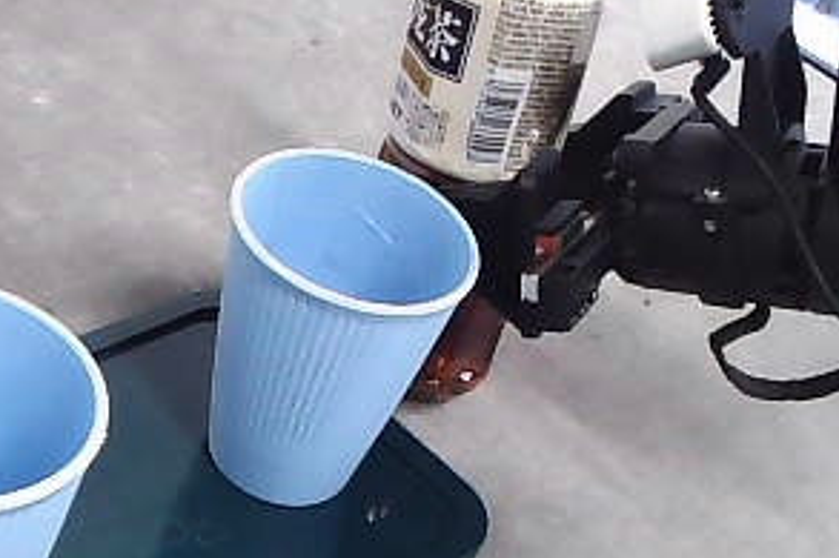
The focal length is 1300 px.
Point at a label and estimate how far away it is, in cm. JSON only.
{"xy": [499, 44], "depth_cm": 45.6}
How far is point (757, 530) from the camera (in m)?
0.579
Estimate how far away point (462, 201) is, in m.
0.506
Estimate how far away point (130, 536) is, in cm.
45.8
